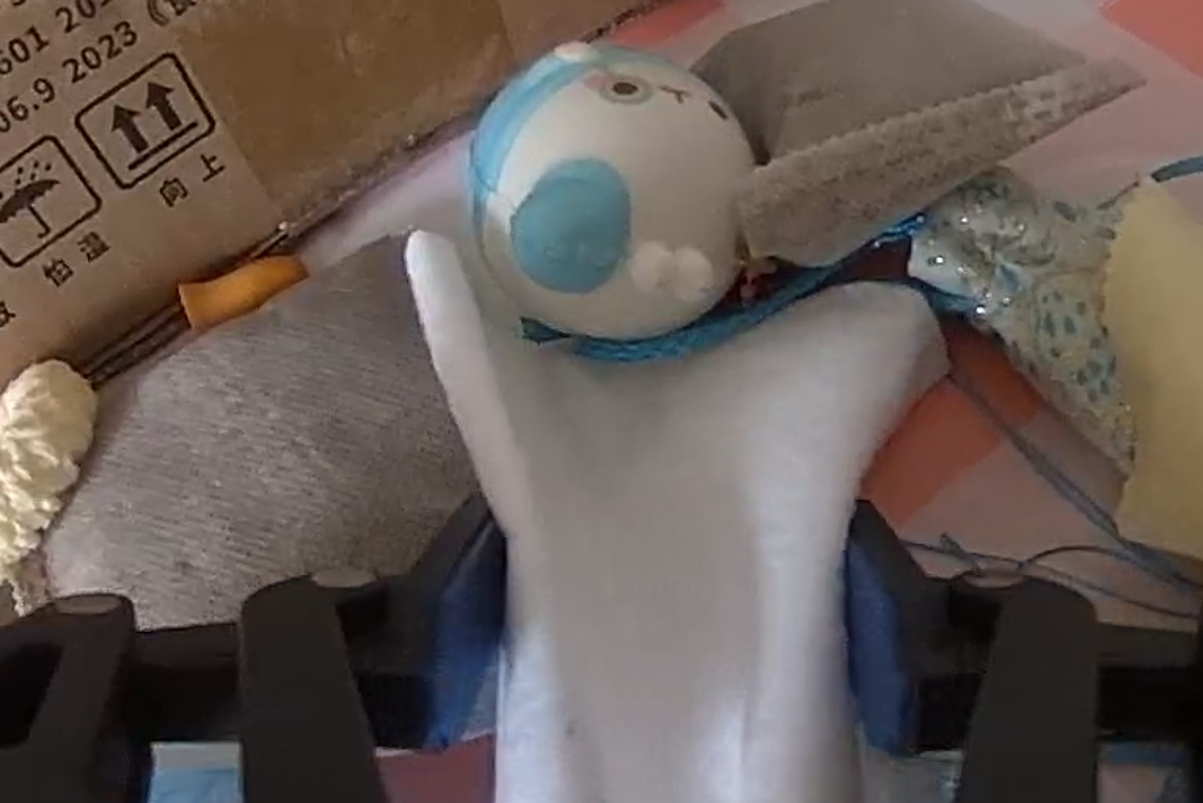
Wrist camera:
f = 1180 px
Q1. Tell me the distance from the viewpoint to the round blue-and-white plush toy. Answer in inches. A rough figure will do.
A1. 6 inches.

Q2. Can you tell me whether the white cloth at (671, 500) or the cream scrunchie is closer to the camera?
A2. The white cloth.

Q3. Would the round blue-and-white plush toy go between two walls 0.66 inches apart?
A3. No.

